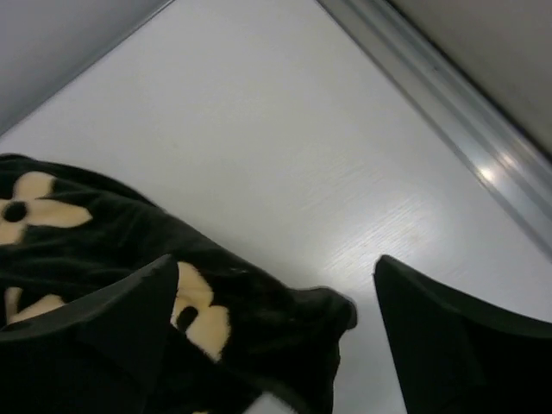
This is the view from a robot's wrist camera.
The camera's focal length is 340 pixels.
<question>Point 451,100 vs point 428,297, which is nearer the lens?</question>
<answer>point 428,297</answer>
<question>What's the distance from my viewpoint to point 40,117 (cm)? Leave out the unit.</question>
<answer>54.8</answer>
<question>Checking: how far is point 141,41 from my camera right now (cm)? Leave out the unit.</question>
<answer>52.9</answer>
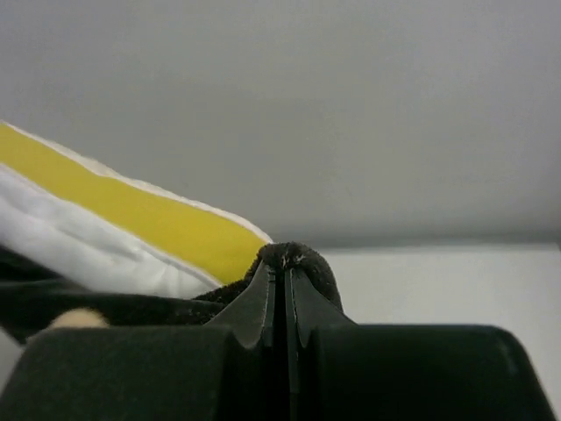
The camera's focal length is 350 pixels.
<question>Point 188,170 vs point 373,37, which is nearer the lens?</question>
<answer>point 373,37</answer>
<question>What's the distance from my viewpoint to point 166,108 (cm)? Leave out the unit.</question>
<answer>66.2</answer>
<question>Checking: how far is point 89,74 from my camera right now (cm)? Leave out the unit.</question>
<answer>63.5</answer>
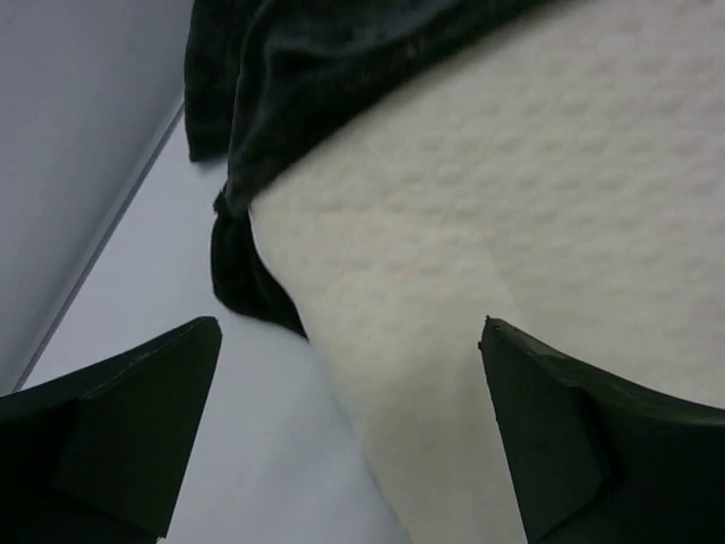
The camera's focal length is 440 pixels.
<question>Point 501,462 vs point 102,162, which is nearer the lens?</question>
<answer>point 501,462</answer>
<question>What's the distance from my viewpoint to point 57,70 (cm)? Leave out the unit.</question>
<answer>31.9</answer>
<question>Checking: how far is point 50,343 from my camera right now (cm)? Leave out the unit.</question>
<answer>42.2</answer>
